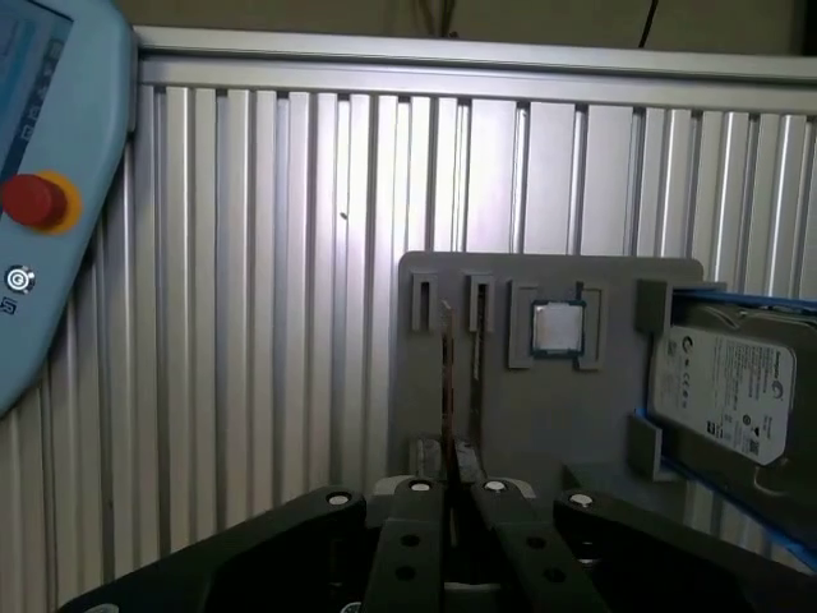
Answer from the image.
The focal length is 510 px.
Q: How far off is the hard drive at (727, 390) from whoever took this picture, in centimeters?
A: roughly 26.2 cm
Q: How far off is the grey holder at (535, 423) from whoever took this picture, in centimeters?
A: roughly 34.3 cm
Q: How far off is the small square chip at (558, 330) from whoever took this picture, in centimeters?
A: roughly 32.6 cm
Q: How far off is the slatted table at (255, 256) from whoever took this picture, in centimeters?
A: roughly 33.7 cm
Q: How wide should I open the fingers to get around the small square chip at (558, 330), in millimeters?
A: roughly 33 mm
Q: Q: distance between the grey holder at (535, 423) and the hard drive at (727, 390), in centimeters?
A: roughly 11.9 cm
